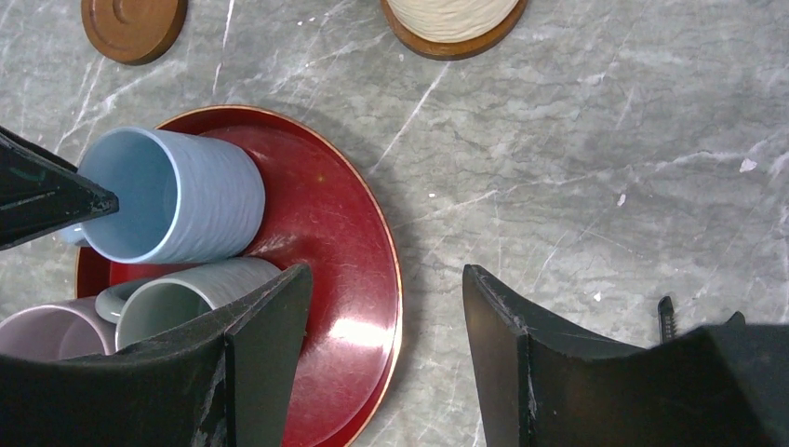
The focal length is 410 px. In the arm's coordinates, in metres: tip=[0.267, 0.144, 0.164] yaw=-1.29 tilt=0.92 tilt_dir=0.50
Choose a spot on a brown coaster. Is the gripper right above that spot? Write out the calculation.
Brown coaster: pixel (132, 27)
Where the gripper would land: (452, 252)
Error right in the image ~ -0.286 m
Error up in the image ~ 0.199 m
Image right, in the arm's axes = (cos(yaw), sin(yaw)) = (cos(-1.29), sin(-1.29)) = (0.277, -0.961)
Image up, in the arm's axes = (-sin(yaw), cos(yaw)) = (0.961, 0.277)
Move = error right * image right + error up * image up = -0.286 * (0.277, -0.961) + 0.199 * (0.961, 0.277) = (0.112, 0.330) m
New position = tip + move = (0.267, 0.144) + (0.112, 0.330) = (0.379, 0.474) m
Distance to move = sqrt(0.112**2 + 0.330**2) = 0.348 m
Lined up (within 0.02 m)? 0.348 >= 0.02, so no
